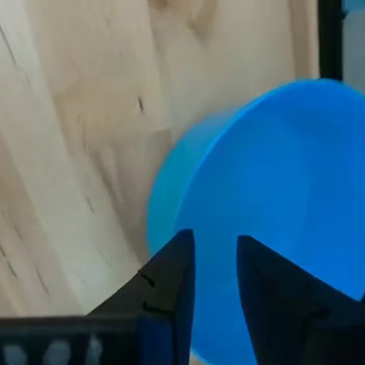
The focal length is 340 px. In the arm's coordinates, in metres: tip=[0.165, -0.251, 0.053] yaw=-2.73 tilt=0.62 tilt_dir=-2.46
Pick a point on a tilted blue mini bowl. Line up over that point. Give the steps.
Tilted blue mini bowl: pixel (287, 207)
Where the gripper would land: (158, 220)
Offset right in the picture: about 0.075 m
Offset up in the picture: about -0.005 m (measured in the arm's xy plane; from this camera angle, the point appears above the landing spot)
Picture right, in the arm's axes = (cos(yaw), sin(yaw)) = (cos(-2.73), sin(-2.73)) = (-0.916, -0.400)
Picture up, in the arm's axes = (-sin(yaw), cos(yaw)) = (0.400, -0.916)
Move = offset right * picture right + offset up * picture up = 0.075 * (-0.916, -0.400) + (-0.005) * (0.400, -0.916) = (-0.071, -0.025) m
New position = tip + move = (0.165, -0.251) + (-0.071, -0.025) = (0.094, -0.276) m
Length of the move = sqrt((-0.071)^2 + (-0.025)^2) = 0.075 m
Lined up already (within 0.02 m)? 0.075 >= 0.02, so no
